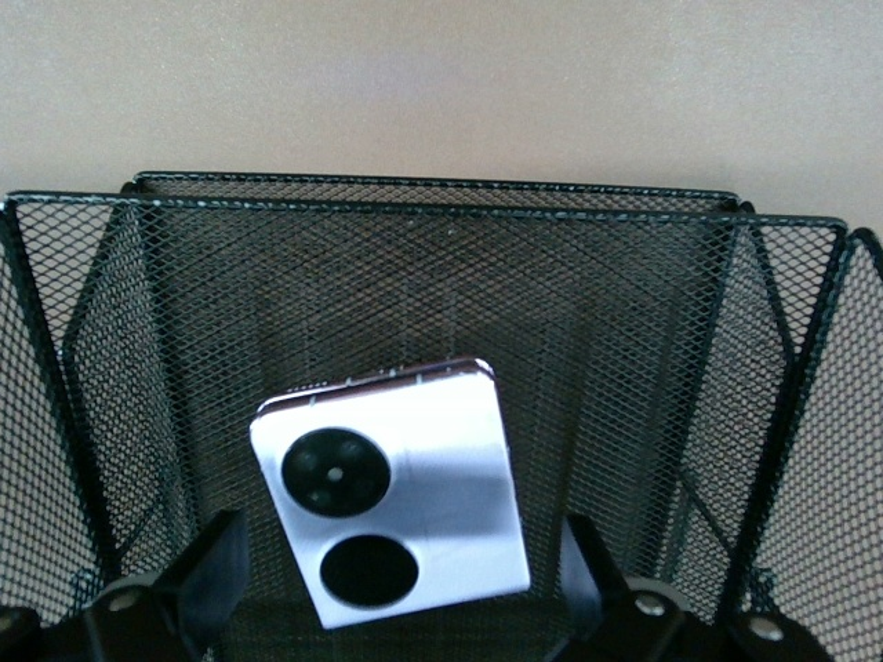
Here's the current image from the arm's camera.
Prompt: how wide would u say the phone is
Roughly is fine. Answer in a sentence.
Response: My estimate is 7 centimetres.

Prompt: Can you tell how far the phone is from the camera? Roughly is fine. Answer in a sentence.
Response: It's about 16 centimetres away.

